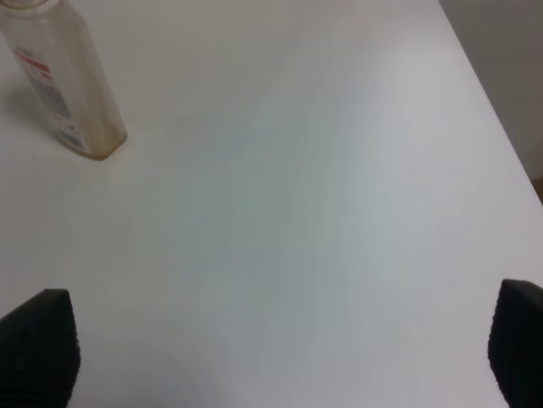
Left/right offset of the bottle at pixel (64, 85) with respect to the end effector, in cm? About 14.7 cm left, I think.
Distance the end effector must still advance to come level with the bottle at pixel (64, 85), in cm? Estimated 26.6 cm.
